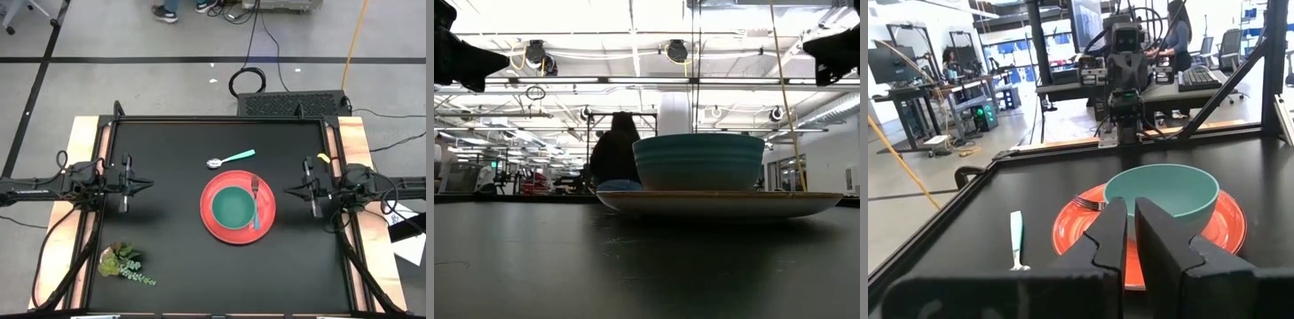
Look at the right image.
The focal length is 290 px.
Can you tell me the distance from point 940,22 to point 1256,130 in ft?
17.045

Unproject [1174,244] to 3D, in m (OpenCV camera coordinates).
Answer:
(0.022, 0.021, 0.067)

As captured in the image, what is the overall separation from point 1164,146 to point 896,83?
4.107 meters

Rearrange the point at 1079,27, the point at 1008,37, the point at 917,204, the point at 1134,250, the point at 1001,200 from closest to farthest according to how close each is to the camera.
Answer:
the point at 1134,250
the point at 1001,200
the point at 1079,27
the point at 917,204
the point at 1008,37

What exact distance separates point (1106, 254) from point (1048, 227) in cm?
42.3

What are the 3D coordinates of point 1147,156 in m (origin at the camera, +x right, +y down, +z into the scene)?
(0.159, -0.007, 0.677)

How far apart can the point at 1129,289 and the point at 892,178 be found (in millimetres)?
3629

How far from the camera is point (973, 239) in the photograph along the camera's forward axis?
18.95 inches

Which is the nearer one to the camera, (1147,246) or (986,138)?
(1147,246)

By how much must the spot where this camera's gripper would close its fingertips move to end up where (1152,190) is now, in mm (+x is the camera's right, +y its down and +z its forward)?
(89, 26, 317)

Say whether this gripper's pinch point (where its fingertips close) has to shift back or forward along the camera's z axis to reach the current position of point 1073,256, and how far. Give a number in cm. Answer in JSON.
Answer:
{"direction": "back", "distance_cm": 4.5}

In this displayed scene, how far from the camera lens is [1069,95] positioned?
1156 mm

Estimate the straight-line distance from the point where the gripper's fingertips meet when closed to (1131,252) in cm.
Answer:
27.3

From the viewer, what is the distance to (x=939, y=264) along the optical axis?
43.6cm

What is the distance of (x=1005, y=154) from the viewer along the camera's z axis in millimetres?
821

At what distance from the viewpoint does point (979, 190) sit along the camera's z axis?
66.4 cm

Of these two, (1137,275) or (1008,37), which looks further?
(1008,37)

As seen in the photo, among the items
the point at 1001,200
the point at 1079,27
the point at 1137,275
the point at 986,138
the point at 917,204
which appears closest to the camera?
the point at 1137,275

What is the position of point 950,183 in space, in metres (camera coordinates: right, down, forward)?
(-1.245, 0.226, 2.853)

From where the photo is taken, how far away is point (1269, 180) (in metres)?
0.475

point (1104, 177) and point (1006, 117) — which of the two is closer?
point (1104, 177)

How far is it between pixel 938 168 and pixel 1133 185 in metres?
3.360

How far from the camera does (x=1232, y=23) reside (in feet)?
12.189

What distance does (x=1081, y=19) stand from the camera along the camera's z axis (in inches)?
42.15

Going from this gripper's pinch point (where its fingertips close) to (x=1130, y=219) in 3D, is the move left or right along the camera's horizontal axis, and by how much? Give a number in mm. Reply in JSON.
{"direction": "right", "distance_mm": 36}

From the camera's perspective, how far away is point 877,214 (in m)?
2.495

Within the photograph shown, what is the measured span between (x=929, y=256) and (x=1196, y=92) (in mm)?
927
